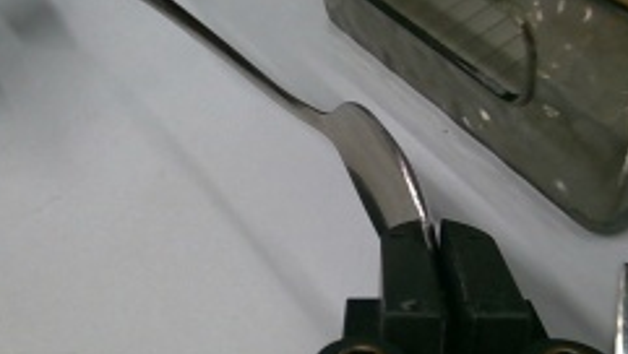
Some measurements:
By my estimate, the spot at pixel x=373, y=277 is 16.8 cm from the camera.
Between the spot at pixel x=160, y=27 and the spot at pixel x=373, y=24, the one that lies farther from the camera is the spot at pixel x=160, y=27.
In camera coordinates, the spot at pixel x=340, y=243 has a depth of 17.8 cm.
By my estimate, the spot at pixel x=209, y=282 is 18.2 cm from the camera.
